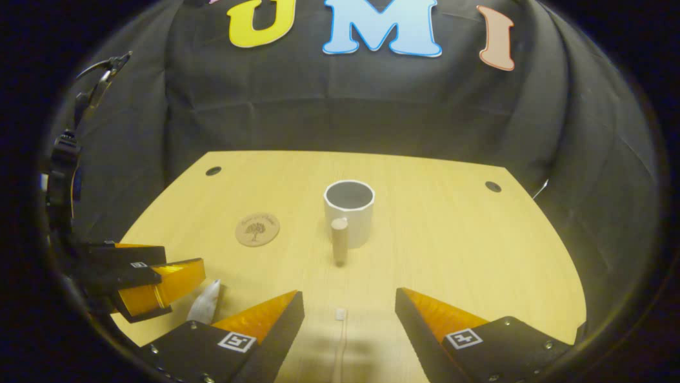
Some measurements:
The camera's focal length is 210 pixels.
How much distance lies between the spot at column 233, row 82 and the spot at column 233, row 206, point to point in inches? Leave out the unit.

22.4

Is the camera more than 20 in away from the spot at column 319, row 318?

No.

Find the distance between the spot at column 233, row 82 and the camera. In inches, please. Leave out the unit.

24.4

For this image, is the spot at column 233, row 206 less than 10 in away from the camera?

No.

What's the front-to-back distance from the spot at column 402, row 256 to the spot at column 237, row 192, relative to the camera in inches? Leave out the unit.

6.2

